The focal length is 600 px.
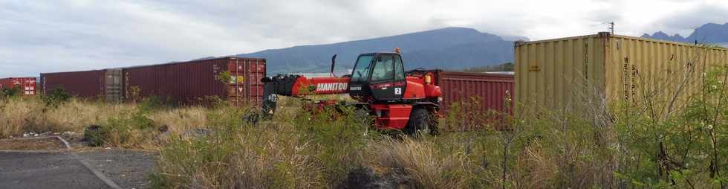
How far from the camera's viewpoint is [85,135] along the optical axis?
1273 centimetres

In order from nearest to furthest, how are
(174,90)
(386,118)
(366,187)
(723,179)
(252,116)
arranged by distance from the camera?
(723,179)
(366,187)
(252,116)
(386,118)
(174,90)

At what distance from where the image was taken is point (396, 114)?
1271 cm

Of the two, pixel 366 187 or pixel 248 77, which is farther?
pixel 248 77

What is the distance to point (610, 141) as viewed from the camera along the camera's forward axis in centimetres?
498

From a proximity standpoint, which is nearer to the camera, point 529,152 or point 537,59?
point 529,152

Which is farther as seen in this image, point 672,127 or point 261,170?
point 261,170

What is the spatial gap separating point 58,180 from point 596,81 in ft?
23.4

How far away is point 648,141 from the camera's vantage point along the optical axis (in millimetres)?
3945

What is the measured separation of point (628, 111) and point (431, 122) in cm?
501

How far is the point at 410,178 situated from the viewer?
5.84 metres

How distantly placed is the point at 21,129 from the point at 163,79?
1168 cm

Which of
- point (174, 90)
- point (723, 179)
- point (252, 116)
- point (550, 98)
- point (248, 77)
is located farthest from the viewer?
point (174, 90)

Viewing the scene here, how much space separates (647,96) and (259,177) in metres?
3.43

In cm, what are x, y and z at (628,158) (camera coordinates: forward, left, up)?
(451, -199, -48)

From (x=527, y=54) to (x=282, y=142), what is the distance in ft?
20.1

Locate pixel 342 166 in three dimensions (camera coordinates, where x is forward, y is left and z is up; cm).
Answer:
(652, 24, -78)

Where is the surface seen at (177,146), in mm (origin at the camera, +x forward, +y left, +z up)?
(6355, 1971, -547)

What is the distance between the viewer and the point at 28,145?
12.1 meters

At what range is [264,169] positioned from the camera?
578 cm

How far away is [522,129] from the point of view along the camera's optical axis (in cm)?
562

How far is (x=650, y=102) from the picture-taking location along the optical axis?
13.8ft

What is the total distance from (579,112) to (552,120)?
0.48 metres
